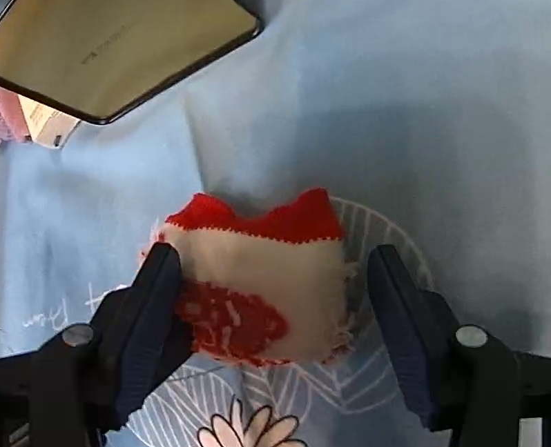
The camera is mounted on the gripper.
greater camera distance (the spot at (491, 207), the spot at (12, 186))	The spot at (12, 186)
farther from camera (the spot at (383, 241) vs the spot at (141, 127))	The spot at (141, 127)
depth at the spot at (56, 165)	0.252 m
